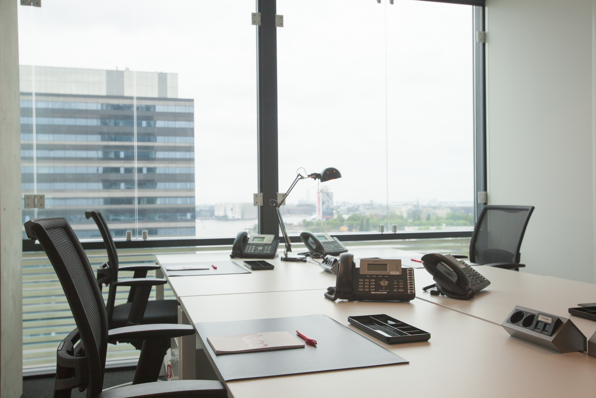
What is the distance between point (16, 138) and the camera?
9.12 ft

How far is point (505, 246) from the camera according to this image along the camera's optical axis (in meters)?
3.11

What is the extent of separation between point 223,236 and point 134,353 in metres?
1.08

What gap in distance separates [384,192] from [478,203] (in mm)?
978

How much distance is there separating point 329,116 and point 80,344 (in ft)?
9.41

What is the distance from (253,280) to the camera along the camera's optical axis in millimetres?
2172

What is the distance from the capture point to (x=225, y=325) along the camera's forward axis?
131 cm

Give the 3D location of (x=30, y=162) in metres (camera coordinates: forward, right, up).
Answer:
(3.17, -1.91, 0.26)

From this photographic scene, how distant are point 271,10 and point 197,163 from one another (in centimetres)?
138

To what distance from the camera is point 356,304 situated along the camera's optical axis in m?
1.62

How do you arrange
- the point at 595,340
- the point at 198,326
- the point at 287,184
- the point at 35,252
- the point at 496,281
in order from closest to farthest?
the point at 595,340, the point at 198,326, the point at 496,281, the point at 35,252, the point at 287,184

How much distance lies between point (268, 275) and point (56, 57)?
233 centimetres

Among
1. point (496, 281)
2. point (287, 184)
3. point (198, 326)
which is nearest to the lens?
point (198, 326)

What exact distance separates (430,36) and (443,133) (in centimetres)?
90

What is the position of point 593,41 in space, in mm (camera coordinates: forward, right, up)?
(3143, 2097, 1117)

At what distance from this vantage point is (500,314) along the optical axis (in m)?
1.48

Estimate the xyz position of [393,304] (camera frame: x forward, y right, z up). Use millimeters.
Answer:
(1636, 354, -388)

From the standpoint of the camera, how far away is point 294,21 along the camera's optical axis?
372cm

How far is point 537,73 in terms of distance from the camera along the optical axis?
3.63m

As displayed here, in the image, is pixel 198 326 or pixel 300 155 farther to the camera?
pixel 300 155

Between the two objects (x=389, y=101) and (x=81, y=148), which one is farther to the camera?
(x=389, y=101)

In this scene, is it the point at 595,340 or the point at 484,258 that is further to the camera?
the point at 484,258

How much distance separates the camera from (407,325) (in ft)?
4.16
